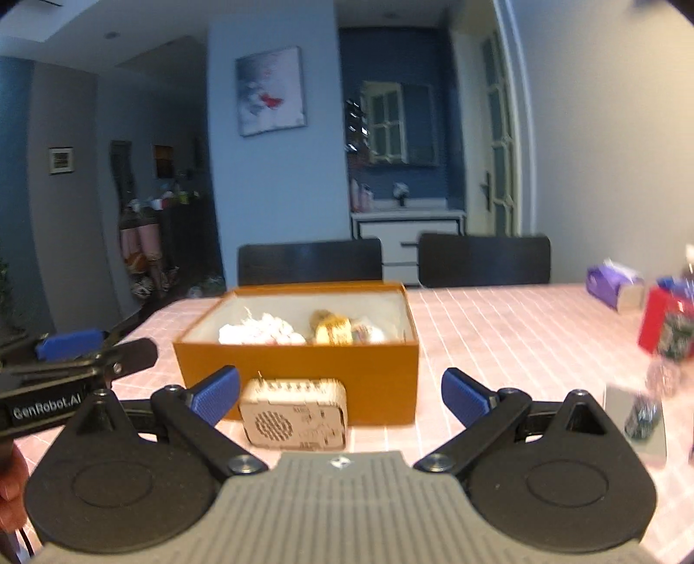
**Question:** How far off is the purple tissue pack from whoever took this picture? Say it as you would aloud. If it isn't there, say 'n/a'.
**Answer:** twenty-three inches

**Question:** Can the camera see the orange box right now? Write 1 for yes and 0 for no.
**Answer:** 1

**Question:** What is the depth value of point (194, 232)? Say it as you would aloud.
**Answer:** one hundred twenty-seven inches

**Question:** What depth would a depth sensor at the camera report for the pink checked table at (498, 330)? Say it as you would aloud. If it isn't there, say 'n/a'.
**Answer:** twenty-three inches

